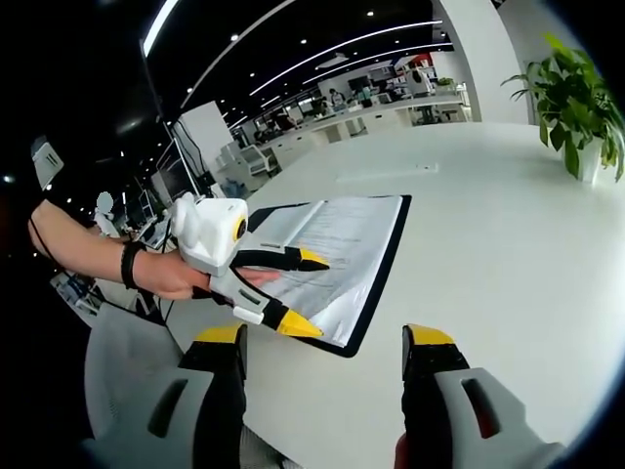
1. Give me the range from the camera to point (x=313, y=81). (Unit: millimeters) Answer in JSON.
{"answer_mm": 4634}
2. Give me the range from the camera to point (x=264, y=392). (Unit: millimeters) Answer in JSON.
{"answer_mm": 181}
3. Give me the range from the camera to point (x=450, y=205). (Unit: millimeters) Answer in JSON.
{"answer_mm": 307}
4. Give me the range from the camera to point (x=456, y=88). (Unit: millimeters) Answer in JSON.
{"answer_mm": 2752}
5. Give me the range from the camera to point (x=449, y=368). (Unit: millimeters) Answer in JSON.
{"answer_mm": 50}
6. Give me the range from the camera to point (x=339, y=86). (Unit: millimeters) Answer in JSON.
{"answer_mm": 4618}
